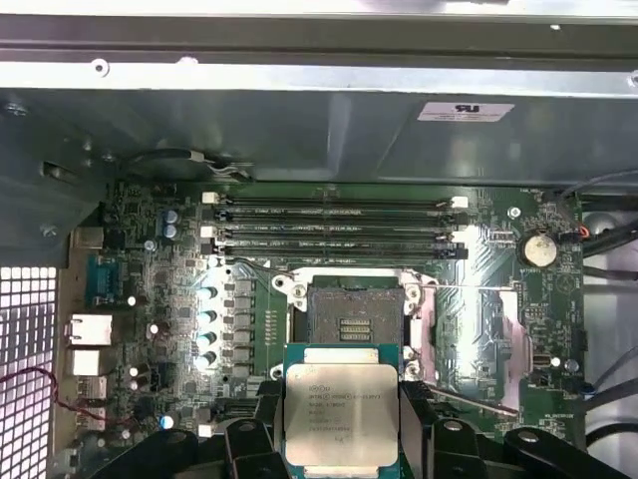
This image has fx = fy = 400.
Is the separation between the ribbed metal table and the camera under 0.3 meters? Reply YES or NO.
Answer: I can't spot any ribbed metal table.
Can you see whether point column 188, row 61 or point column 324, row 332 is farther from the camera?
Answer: point column 324, row 332
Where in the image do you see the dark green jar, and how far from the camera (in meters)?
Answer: I can't tell, because I don't see any dark green jar.
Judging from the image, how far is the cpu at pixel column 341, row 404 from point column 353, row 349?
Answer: approximately 0.020 meters
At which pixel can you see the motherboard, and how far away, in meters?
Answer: column 160, row 300, 0.247 meters
